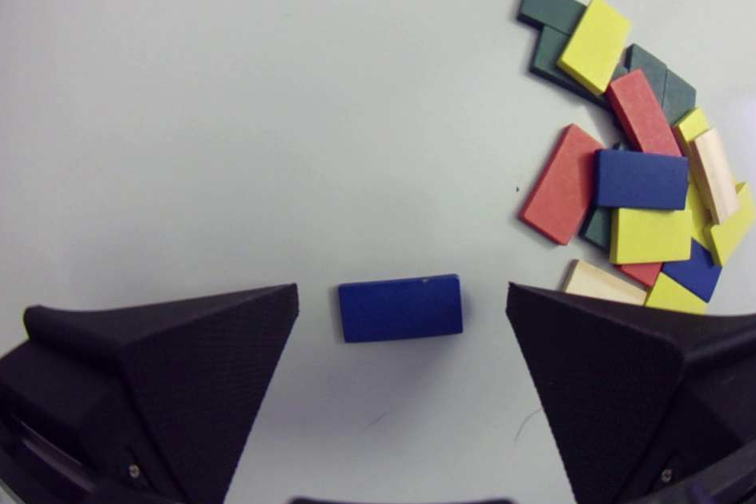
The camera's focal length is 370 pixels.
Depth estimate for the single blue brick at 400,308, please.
~123 millimetres

